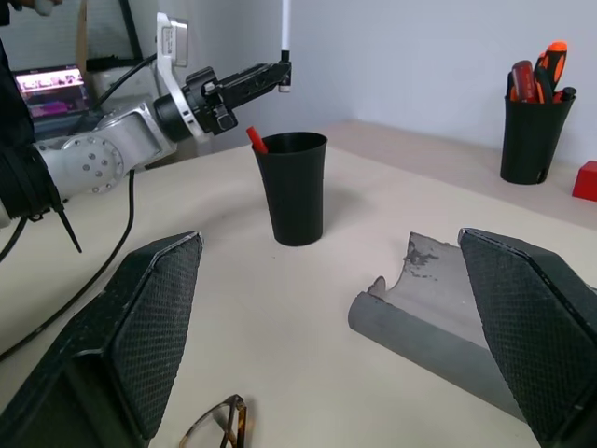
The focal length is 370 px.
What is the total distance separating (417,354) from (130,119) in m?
0.326

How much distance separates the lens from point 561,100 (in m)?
0.478

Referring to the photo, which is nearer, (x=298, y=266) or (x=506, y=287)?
(x=506, y=287)

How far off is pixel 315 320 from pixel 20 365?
0.251m

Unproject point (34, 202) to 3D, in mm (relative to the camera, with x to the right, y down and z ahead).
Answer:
(-221, -18, 308)

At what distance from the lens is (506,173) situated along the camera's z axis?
1.776ft

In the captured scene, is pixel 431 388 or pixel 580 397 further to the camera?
pixel 431 388

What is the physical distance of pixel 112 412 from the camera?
2.38 inches

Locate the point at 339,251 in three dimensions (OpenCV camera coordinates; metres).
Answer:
(0.048, 0.032, 0.413)

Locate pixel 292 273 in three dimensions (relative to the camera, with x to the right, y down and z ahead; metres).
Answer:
(-0.004, 0.053, 0.383)

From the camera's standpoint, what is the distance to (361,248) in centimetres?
41.3

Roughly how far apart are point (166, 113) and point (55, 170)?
0.365 ft

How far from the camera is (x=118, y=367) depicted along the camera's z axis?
0.058 metres

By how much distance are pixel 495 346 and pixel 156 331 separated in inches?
2.88

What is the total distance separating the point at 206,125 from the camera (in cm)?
36.7

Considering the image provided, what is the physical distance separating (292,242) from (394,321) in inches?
7.00

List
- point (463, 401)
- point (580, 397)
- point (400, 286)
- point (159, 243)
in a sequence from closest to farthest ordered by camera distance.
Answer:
1. point (580, 397)
2. point (159, 243)
3. point (463, 401)
4. point (400, 286)

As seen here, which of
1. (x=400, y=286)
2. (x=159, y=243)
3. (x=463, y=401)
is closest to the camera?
(x=159, y=243)

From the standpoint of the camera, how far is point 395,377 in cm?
26.4

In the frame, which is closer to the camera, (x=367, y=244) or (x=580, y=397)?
(x=580, y=397)

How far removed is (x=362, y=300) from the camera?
29.3cm

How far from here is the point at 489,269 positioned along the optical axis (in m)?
0.085

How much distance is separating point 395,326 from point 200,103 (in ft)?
0.875
